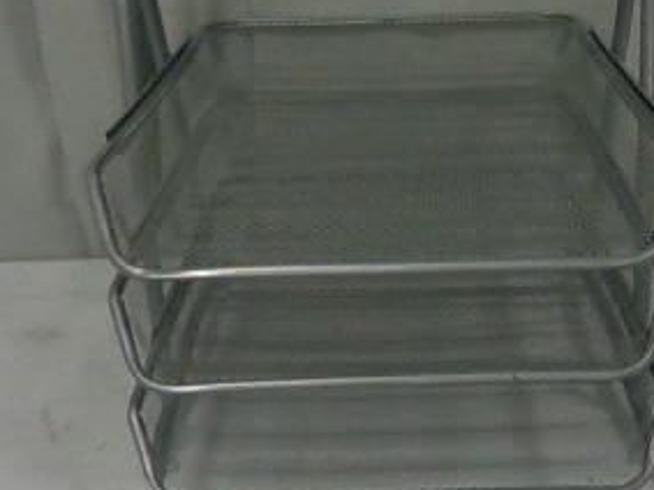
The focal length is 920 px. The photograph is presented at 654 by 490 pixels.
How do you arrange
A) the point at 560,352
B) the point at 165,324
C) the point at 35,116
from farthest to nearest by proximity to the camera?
the point at 35,116 → the point at 560,352 → the point at 165,324

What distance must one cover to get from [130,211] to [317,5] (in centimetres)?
25.3

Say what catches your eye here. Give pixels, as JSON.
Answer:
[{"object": "rack", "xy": [389, 229]}]

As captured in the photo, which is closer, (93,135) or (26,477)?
(26,477)

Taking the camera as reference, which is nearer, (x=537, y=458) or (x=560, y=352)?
(x=537, y=458)

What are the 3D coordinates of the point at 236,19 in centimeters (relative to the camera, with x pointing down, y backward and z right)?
(-15.6, -66.2, -6.2)

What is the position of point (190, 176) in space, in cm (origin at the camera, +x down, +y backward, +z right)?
(-4.2, -59.1, -8.5)

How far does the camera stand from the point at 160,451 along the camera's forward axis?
0.51 m

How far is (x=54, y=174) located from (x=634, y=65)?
17.19 inches

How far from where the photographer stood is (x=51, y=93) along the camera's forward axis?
2.213 ft

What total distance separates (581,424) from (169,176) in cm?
27.9

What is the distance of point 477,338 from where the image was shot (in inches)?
24.30

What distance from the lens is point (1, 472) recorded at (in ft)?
1.72

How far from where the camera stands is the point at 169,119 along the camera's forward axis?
0.56 metres

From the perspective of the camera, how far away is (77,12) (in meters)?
0.64

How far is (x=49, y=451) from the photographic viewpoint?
53.9 centimetres

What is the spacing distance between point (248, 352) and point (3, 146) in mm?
259

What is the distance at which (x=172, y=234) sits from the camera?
43.2 cm
